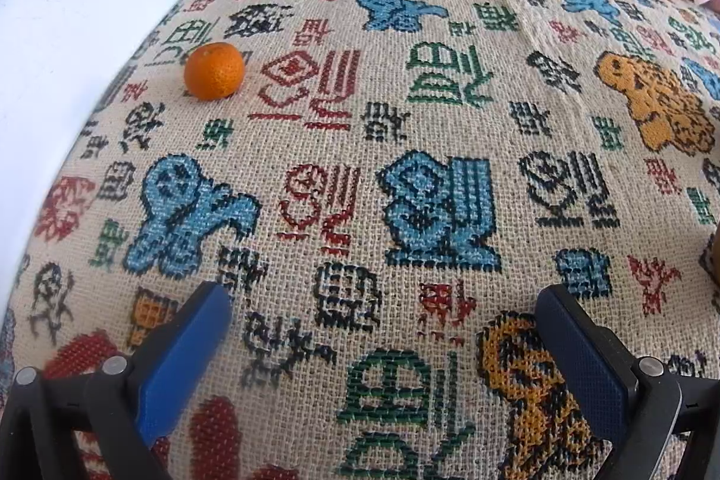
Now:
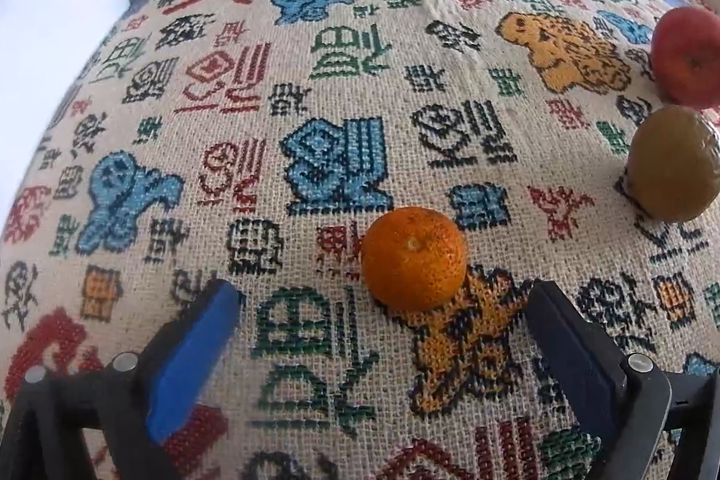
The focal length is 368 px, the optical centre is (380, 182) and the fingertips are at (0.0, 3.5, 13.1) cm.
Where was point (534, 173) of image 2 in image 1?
[633, 241]
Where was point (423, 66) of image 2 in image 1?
[527, 104]
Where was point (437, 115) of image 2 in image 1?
[544, 165]
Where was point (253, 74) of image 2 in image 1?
[342, 85]
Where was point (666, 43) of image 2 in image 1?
out of view
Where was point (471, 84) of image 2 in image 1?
[577, 133]
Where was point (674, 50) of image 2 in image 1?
out of view
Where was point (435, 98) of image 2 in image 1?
[541, 144]
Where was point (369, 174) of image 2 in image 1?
[477, 226]
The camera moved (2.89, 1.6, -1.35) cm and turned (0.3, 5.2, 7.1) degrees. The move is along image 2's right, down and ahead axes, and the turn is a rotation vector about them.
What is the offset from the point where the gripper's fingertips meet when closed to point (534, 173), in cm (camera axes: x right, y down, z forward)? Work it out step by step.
Match in image 1: (633, 241)
Lens distortion: too large to triangulate
Depth by eye: about 14.4 cm
Right of the camera: about 6.4 cm
Down from the camera: about -0.4 cm
From the fingertips = (right, down, depth) - fingertips = (6.4, -0.4, 14.4) - (0.0, 3.5, 13.1) = (6.4, -3.9, 1.3) cm
Would the fingertips close on that exact spot? no
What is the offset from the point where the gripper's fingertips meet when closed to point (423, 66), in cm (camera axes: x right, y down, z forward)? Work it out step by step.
Match in image 1: (527, 104)
Lens distortion: too large to triangulate
Depth by eye: about 18.7 cm
Right of the camera: about 2.3 cm
Down from the camera: about -6.1 cm
From the fingertips = (right, down, depth) - fingertips = (2.3, -6.1, 18.7) - (0.0, 3.5, 13.1) = (2.3, -9.6, 5.6) cm
Would the fingertips close on that exact spot? no
